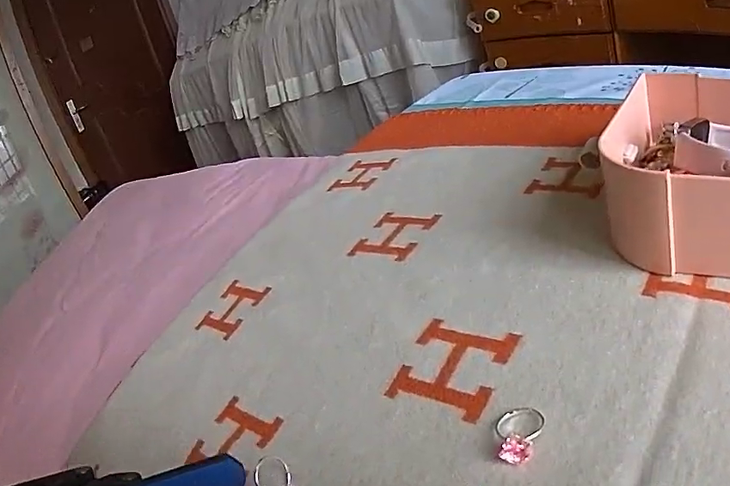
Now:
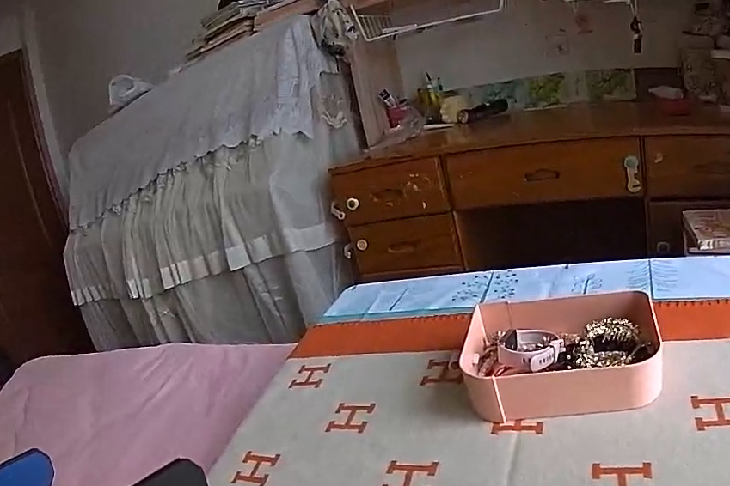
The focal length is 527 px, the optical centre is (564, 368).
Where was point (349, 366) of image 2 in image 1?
[421, 162]
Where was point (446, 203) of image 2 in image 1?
[606, 22]
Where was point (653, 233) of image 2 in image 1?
out of view
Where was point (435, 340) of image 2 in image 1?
[563, 135]
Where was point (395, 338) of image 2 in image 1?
[502, 130]
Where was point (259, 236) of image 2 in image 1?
[378, 48]
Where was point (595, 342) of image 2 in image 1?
out of view
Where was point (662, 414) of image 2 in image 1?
out of view
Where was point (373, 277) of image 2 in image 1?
hidden
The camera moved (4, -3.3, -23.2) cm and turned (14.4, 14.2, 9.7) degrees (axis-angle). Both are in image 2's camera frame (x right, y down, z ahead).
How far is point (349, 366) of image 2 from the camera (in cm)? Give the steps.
Same point in image 1: (421, 162)
Lens distortion: too large to triangulate
Depth ≈ 56.7 cm
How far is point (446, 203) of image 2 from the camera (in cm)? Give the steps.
Same point in image 1: (606, 22)
Lens distortion: too large to triangulate
Depth ≈ 129.8 cm
